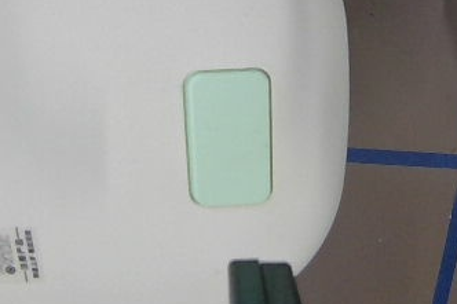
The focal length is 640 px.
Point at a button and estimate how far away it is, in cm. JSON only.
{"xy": [230, 134], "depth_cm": 19.0}
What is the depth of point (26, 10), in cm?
18.1
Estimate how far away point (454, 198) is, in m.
0.40
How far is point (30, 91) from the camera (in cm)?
18.7
